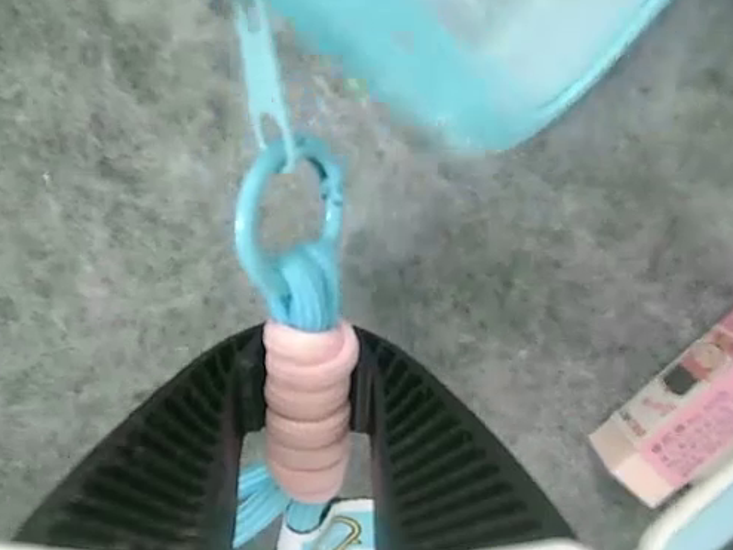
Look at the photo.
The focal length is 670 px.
**Could you tell me how far apart the pink eraser at 717,395 and the pink beaded strap at 307,401 really are?
(A) 4.6 cm (B) 6.6 cm (C) 9.5 cm**
C

**Could you tell me how far apart the spot at 407,378 and the spot at 356,277 really are?
(A) 2.8 cm (B) 4.1 cm**
B

**Could you tell me how far apart the spot at 487,3 and the spot at 331,36 really are?
(A) 3.2 cm (B) 1.8 cm (C) 1.0 cm (D) 5.8 cm**
A

**Could you tell me how far apart the spot at 204,80 and the spot at 42,438 really are?
(A) 9.5 cm (B) 4.9 cm (C) 2.5 cm**
A

**What's the camera depth reading for the pink eraser at 717,395?
(A) 24.5 cm (B) 9.5 cm (C) 6.0 cm (D) 15.3 cm**
D

